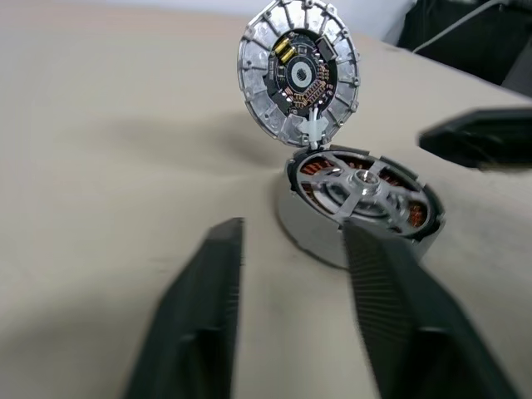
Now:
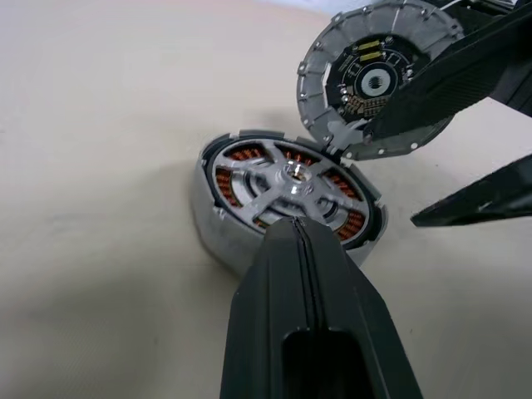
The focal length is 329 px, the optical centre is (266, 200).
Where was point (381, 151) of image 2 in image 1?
moved
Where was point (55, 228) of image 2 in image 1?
[154, 271]
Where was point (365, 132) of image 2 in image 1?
moved
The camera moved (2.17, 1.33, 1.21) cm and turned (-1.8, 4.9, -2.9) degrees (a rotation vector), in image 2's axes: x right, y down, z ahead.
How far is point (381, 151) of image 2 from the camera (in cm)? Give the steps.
Same point in image 1: it moved, so can't triangulate
Depth ≈ 16.7 cm
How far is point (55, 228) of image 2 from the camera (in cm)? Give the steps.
Same point in image 1: (154, 271)
Lens distortion: small
Without the rotation = (154, 271) rotated by (1.8, -4.9, 2.9) degrees = (119, 256)
Parallax in x = 119 − 55 = 64 px
Pixels from centre = 119 − 266 = -147 px
Depth = (focal length × move right − pixels from centre × move ahead) ÷ parallax = (329 × 2.17 − (-147) × 1.21) ÷ 64 = (713.93 − (-177.87)) ÷ 64 = 891.8 ÷ 64 = 13.9 cm
